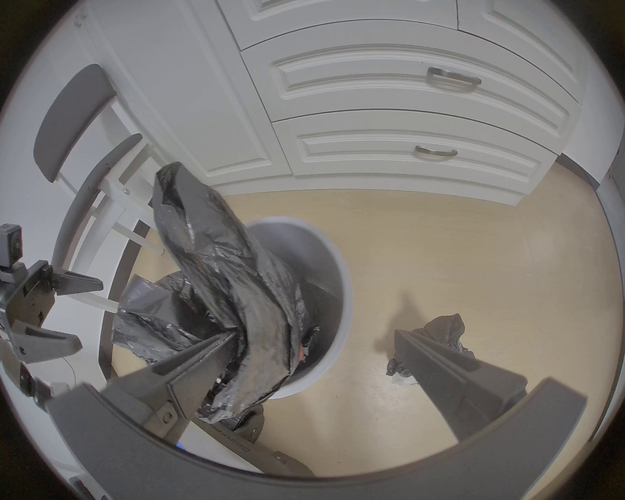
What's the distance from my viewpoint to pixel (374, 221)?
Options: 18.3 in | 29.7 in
18.3 in
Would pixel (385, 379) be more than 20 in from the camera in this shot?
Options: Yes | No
No
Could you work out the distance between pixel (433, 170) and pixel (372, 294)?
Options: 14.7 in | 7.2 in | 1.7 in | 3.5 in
14.7 in
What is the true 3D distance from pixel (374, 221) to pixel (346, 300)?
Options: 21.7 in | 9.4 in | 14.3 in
14.3 in
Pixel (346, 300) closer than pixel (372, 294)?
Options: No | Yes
Yes
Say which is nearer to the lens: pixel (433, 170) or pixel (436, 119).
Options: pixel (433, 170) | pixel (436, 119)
pixel (436, 119)
